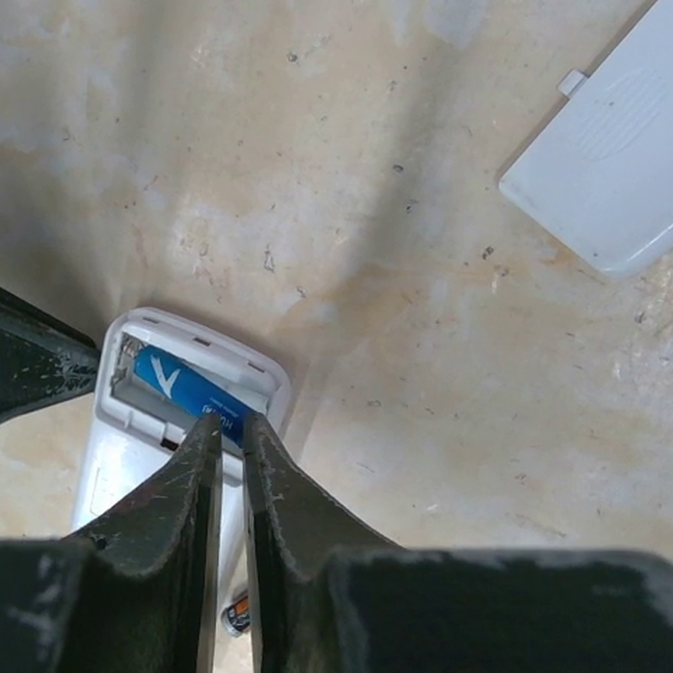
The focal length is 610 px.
Which side would I find the loose cover at x=670, y=133 on relative to my fingers, left or right?
Answer: Right
